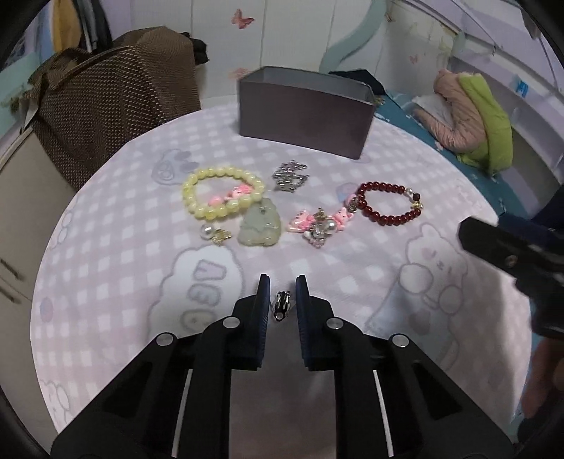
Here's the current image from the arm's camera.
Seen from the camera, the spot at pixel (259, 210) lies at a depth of 16 centimetres.
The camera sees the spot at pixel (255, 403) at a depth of 9 centimetres.
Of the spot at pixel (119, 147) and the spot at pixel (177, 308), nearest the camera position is the spot at pixel (177, 308).
